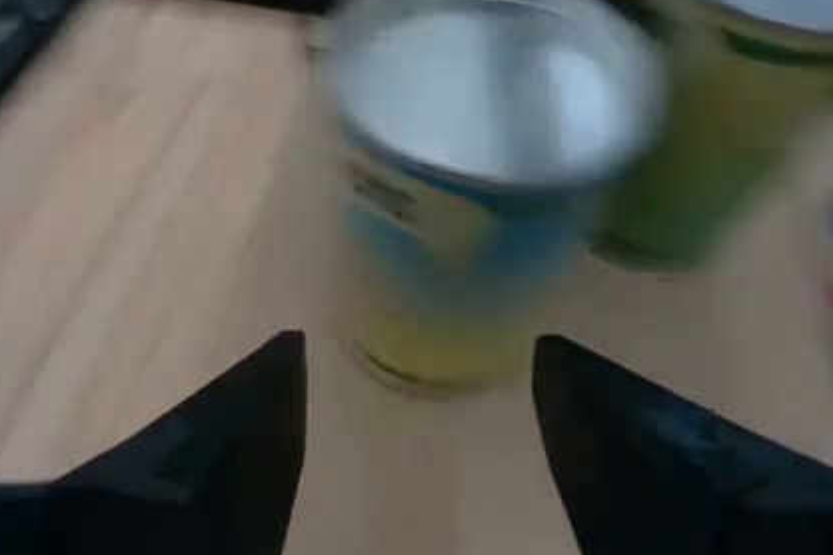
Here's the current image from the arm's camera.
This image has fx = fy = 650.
1. Please say whether the can near (x=492, y=74) lies to the right of the robot's hand. True or false?
True
